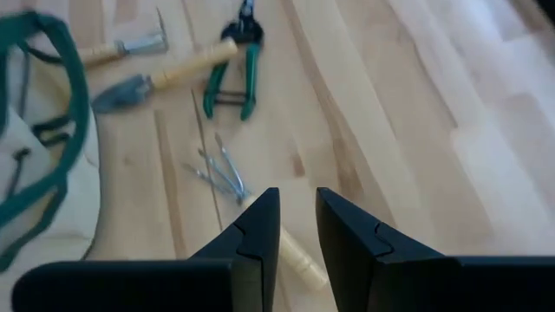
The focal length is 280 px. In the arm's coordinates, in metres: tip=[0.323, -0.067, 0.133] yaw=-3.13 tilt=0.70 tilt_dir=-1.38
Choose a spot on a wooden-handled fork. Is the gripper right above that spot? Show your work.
Wooden-handled fork: pixel (230, 182)
Where the gripper would land: (313, 228)
Gap right in the picture ≈ -0.076 m
Gap up in the picture ≈ 0.043 m
Picture right, in the arm's axes = (cos(yaw), sin(yaw)) = (cos(-3.13), sin(-3.13)) = (-1.000, -0.012)
Picture up, in the arm's axes = (-sin(yaw), cos(yaw)) = (0.012, -1.000)
Move = gap right × picture right + gap up × picture up = -0.076 × (-1.000, -0.012) + 0.043 × (0.012, -1.000) = (0.077, -0.042) m
Target = tip + move = (0.323, -0.067) + (0.077, -0.042) = (0.400, -0.109) m
Distance to move = √(0.077² + (-0.042)²) = 0.088 m
Lined up (within 0.02 m)? 0.088 ≥ 0.02, so no
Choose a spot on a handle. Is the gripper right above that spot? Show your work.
Handle: pixel (298, 254)
Where the gripper would land: (313, 228)
Gap right in the picture ≈ -0.012 m
Gap up in the picture ≈ -0.021 m
Picture right, in the arm's axes = (cos(yaw), sin(yaw)) = (cos(-3.13), sin(-3.13)) = (-1.000, -0.012)
Picture up, in the arm's axes = (-sin(yaw), cos(yaw)) = (0.012, -1.000)
Move = gap right × picture right + gap up × picture up = -0.012 × (-1.000, -0.012) + (-0.021) × (0.012, -1.000) = (0.012, 0.021) m
Target = tip + move = (0.323, -0.067) + (0.012, 0.021) = (0.335, -0.046) m
Distance to move = √(0.012² + 0.021²) = 0.024 m
Lined up (within 0.02 m)? 0.024 ≥ 0.02, so no
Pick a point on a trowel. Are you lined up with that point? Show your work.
Trowel: pixel (139, 85)
Where the gripper would land: (313, 228)
Gap right in the picture ≈ -0.174 m
Gap up in the picture ≈ 0.145 m
Picture right, in the arm's axes = (cos(yaw), sin(yaw)) = (cos(-3.13), sin(-3.13)) = (-1.000, -0.012)
Picture up, in the arm's axes = (-sin(yaw), cos(yaw)) = (0.012, -1.000)
Move = gap right × picture right + gap up × picture up = -0.174 × (-1.000, -0.012) + 0.145 × (0.012, -1.000) = (0.176, -0.143) m
Target = tip + move = (0.323, -0.067) + (0.176, -0.143) = (0.499, -0.210) m
Distance to move = √(0.176² + (-0.143)²) = 0.227 m
Lined up (within 0.02 m)? 0.227 ≥ 0.02, so no
